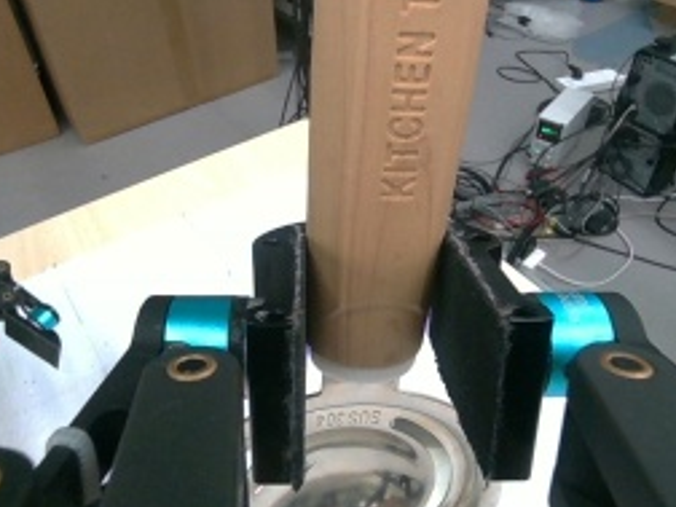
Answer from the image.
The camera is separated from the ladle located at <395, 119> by 0.09 metres.
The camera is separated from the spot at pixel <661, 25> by 2.28 metres.
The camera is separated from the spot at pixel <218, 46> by 1.99 metres.
